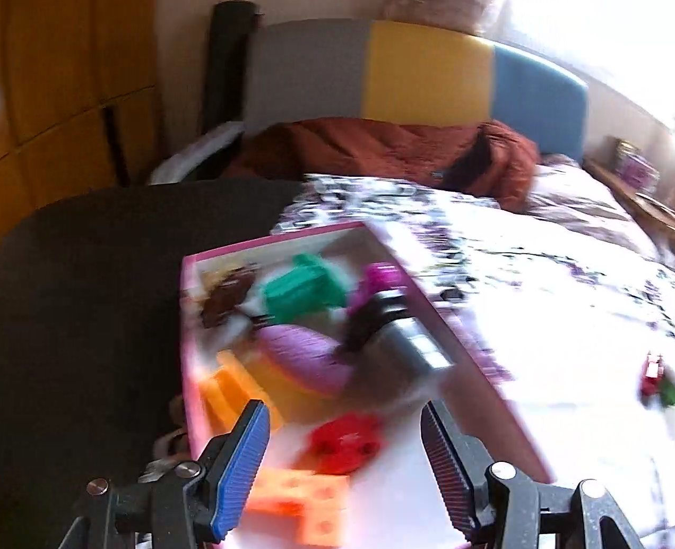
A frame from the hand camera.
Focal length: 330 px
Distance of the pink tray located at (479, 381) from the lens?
8.0 inches

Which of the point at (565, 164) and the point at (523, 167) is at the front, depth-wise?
The point at (523, 167)

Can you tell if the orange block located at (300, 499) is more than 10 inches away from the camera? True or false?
False

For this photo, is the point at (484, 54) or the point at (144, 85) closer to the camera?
The point at (484, 54)

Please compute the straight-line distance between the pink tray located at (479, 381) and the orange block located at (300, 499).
5.6 inches

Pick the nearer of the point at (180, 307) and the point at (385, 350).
The point at (385, 350)

